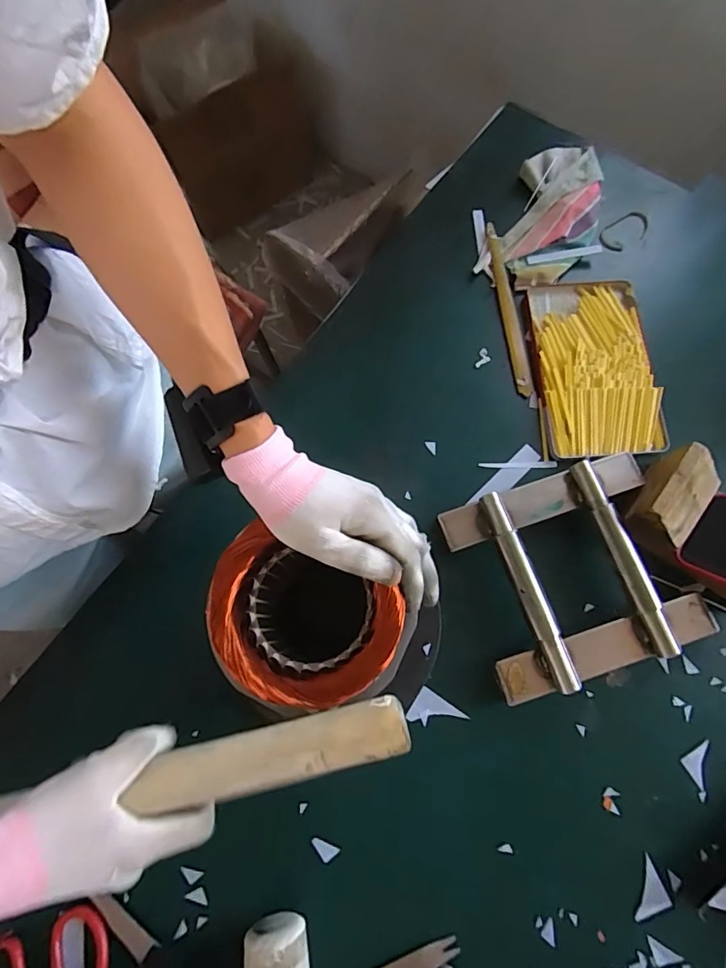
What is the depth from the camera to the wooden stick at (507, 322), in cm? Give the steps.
Edge pixels: (490, 222), (527, 399)
Physical size parallel to the image plane ≈ 20.2 cm
Size in pixels = sqrt((527 - 490)^2 + (399 - 222)^2) = 181 px
Focal length ≈ 470 px
Distance from the camera = focal length * physical size / size in pixels = 470 * 20.2 / 181 = 52.5 cm
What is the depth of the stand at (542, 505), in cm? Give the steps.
Edge pixels: (498, 684), (707, 605)
Physical size parallel to the image plane ≈ 20.6 cm
Size in pixels = sqrt((707 - 498)^2 + (684 - 605)^2) = 223 px
Distance from the camera = focal length * physical size / size in pixels = 470 * 20.6 / 223 = 43.4 cm
